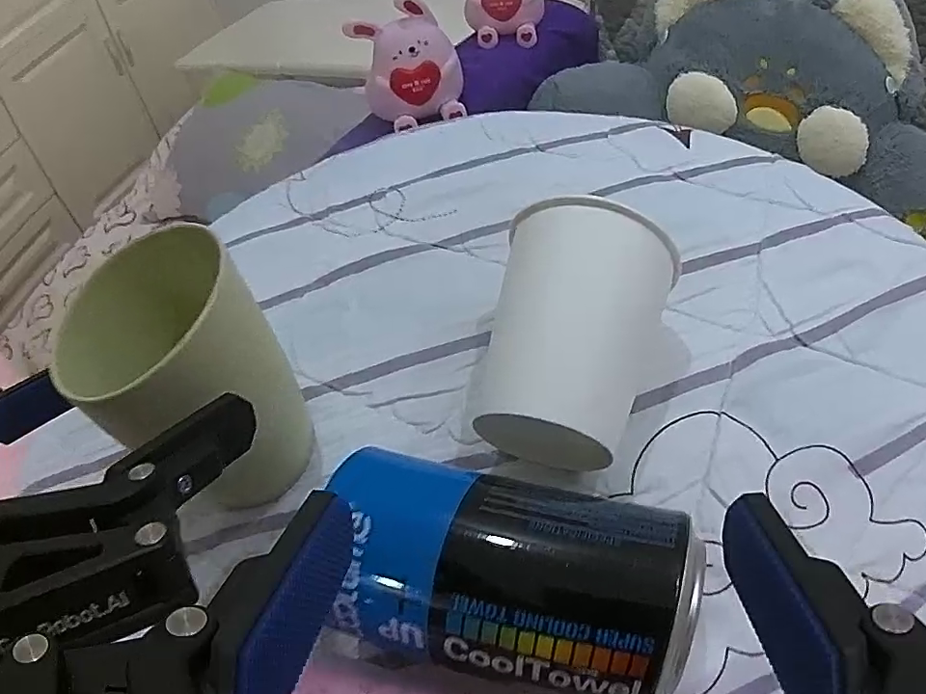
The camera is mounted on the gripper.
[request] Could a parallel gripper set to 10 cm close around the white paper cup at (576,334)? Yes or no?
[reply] Yes
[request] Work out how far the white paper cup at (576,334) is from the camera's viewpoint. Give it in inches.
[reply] 7.9 in
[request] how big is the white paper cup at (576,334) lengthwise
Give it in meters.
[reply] 0.101 m
